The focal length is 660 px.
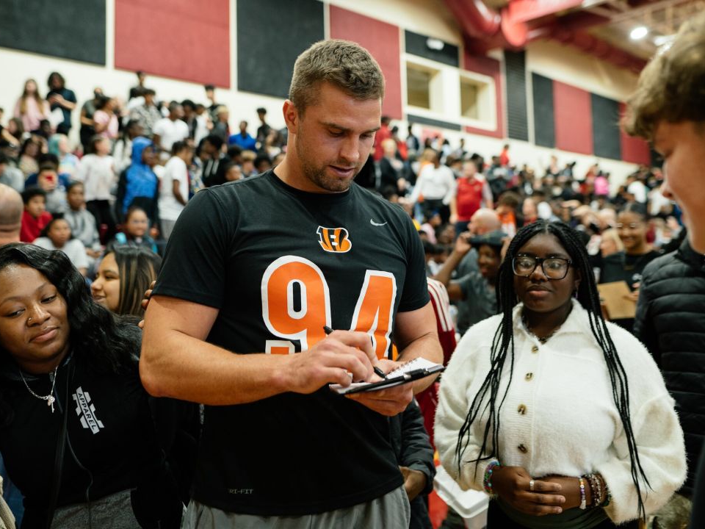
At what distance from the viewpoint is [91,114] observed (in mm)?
9011

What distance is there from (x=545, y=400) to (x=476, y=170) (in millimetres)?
10029

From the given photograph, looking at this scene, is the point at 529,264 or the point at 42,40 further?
the point at 42,40

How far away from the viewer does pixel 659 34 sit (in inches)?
685

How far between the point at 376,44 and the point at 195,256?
41.7 ft

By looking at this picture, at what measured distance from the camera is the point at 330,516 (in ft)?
4.84

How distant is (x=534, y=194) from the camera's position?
10538 millimetres

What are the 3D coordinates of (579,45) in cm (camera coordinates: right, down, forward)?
(600, -579, 1761)

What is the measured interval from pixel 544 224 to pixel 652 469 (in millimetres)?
786

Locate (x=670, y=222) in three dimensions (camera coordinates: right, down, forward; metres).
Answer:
(4.77, -0.62, 10.04)

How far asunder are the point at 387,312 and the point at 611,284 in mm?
2167

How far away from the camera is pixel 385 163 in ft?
30.7

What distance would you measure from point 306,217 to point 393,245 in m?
0.24

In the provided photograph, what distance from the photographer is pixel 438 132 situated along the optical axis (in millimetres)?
14905

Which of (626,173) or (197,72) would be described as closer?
(197,72)

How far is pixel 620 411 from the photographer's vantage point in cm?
188

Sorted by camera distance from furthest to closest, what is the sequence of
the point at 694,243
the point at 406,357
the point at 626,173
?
the point at 626,173 > the point at 406,357 > the point at 694,243

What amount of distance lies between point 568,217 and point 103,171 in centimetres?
716

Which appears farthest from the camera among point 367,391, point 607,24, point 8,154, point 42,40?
point 607,24

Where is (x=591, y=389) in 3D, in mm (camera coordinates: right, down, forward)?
(687, 360, 1912)

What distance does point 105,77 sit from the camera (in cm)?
1014

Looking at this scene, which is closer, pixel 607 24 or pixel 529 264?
pixel 529 264

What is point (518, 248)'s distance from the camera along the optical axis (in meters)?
2.14
